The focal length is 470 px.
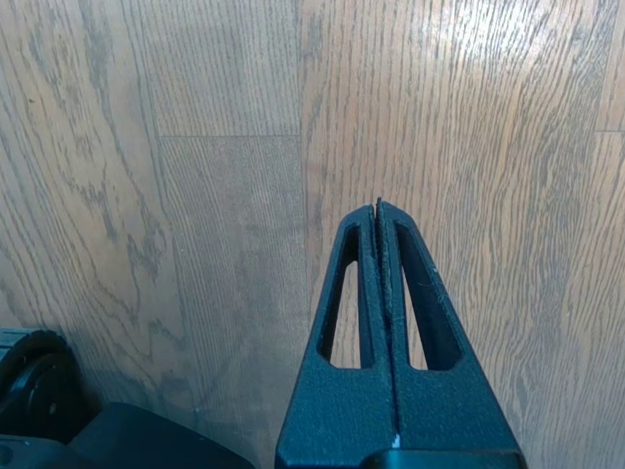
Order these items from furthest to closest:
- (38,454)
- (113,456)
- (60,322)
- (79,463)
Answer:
(60,322)
(113,456)
(79,463)
(38,454)

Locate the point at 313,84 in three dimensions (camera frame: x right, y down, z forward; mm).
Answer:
(0, -125, 390)

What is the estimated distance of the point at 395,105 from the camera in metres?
0.39

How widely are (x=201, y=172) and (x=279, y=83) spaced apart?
0.11 metres

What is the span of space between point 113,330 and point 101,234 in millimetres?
108

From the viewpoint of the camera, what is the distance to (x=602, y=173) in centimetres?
39.8

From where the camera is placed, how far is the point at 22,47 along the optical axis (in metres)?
0.40

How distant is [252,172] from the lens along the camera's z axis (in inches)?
16.56

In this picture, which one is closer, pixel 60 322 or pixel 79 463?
pixel 79 463

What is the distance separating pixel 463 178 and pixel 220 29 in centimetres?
23.9

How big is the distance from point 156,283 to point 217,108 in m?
0.18

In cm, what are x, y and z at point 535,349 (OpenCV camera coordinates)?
(22.9, 11.8, 46.6)

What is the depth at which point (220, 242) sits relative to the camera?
0.45m

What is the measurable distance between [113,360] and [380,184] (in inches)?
13.43

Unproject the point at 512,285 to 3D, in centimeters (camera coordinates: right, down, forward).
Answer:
(19.3, 4.9, 44.0)

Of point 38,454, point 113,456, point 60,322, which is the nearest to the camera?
point 38,454

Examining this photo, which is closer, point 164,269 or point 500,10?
point 500,10

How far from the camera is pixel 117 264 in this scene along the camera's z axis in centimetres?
46.7

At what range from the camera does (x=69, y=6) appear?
385 millimetres

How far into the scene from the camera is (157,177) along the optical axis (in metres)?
0.43

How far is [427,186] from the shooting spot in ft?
1.35

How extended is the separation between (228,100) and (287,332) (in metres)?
0.23

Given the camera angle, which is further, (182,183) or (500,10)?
(182,183)
